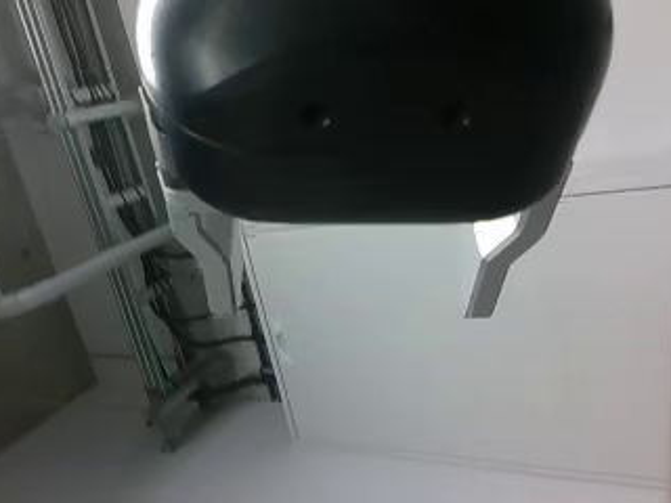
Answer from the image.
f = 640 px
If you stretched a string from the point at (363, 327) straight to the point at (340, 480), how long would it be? Approximately 42 cm.
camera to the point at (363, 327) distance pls Approximately 159 cm.
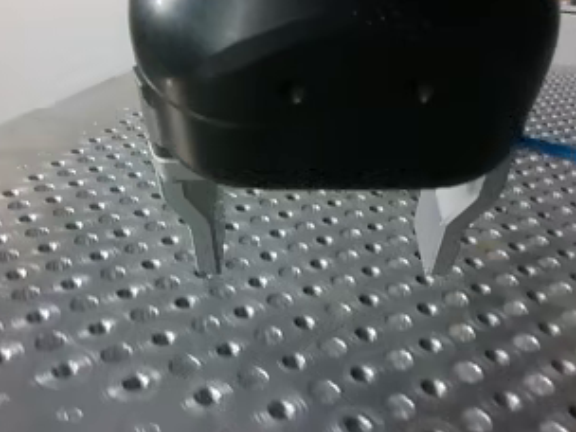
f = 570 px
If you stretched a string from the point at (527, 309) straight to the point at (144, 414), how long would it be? Approximately 13 cm.
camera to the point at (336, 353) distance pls Approximately 17 cm.
